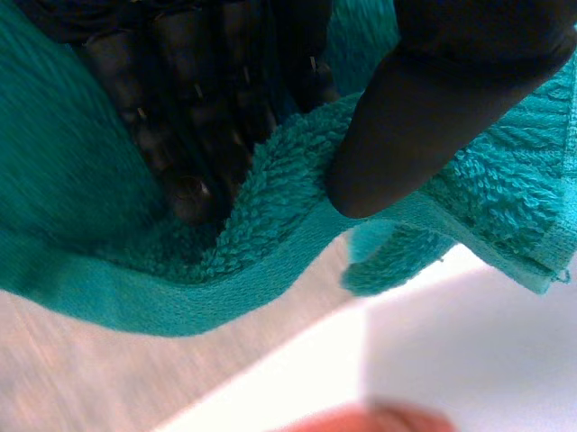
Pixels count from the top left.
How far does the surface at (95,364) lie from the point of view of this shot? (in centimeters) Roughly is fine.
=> 50
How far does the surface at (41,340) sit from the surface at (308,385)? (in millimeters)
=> 368
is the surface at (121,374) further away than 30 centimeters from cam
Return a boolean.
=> true
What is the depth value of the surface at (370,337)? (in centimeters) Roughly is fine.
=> 48
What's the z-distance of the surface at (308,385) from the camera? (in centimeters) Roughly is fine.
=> 44
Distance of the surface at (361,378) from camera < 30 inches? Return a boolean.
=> true
